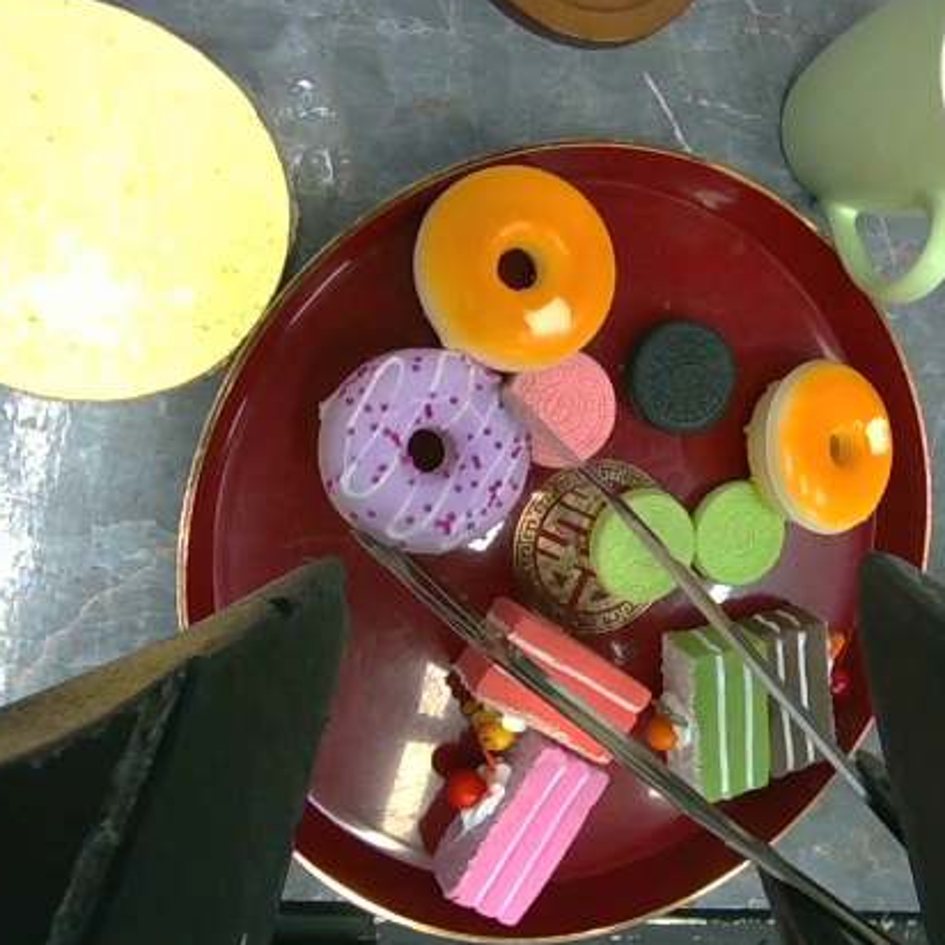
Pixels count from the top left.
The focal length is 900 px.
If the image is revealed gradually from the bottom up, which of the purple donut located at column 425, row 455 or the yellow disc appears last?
the yellow disc
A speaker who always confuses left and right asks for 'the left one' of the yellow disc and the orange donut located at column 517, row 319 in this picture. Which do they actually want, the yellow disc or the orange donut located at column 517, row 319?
the orange donut
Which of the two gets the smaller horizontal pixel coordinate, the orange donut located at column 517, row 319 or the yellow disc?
the yellow disc
